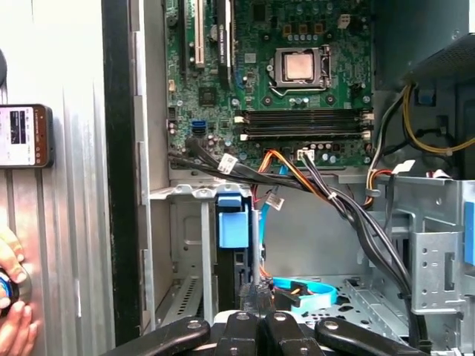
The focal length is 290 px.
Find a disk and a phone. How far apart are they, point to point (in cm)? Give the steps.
Disk: pixel (232, 222), depth: about 21.6 cm
Phone: pixel (26, 136), depth: about 35.9 cm
Gap across the image: about 27.1 cm
Depth gap = 35.9 - 21.6 = 14.3 cm
Distance = sqrt(gap across the image^2 + depth gap^2) = sqrt(27.1^2 + 14.3^2) = 30.6 cm
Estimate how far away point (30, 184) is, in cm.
37.4
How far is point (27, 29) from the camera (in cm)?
36.6
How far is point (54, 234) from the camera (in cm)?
37.7
